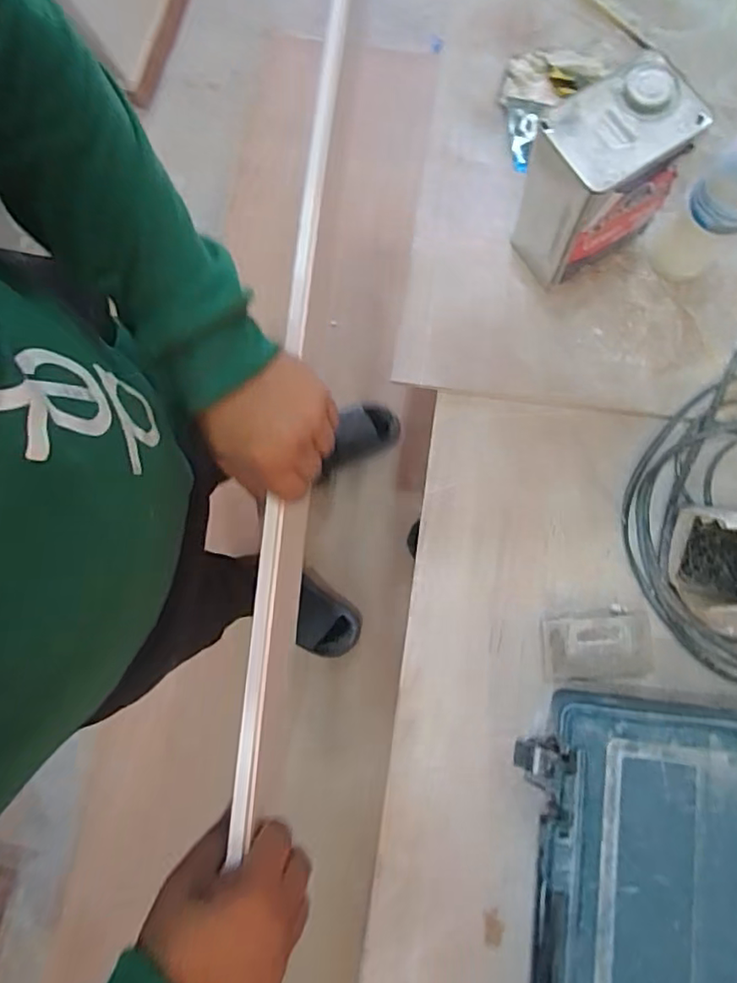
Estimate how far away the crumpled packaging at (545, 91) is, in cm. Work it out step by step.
Edge pixels: (603, 61), (514, 169)
Actual size ≈ 20.4 cm
Size in the image = sqrt((603 - 514)^2 + (169 - 61)^2) = 140 px
Focal length ≈ 570 px
Distance = focal length * actual size / size in the image = 570 * 20.4 / 140 = 83.1 cm
